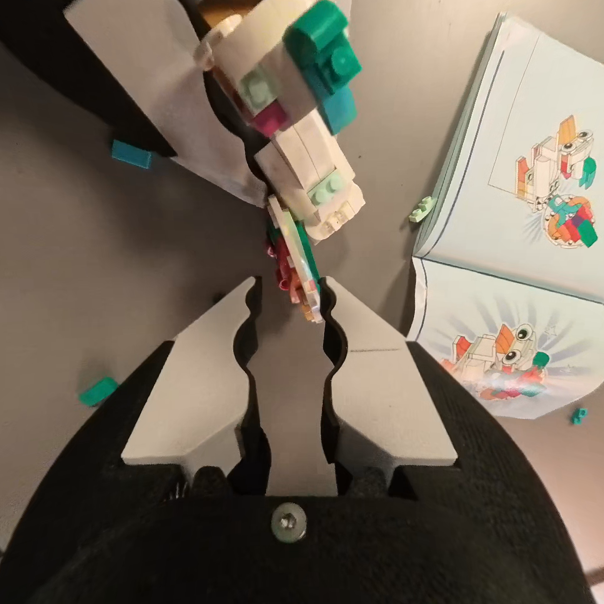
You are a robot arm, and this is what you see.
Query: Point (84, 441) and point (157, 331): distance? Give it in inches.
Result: Estimated: 4.7 in.
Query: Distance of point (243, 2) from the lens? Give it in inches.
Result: Roughly 3.5 in.
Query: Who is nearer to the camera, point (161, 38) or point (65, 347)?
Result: The closer one is point (161, 38).
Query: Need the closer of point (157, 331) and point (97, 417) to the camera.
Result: Point (97, 417) is nearer the lens.
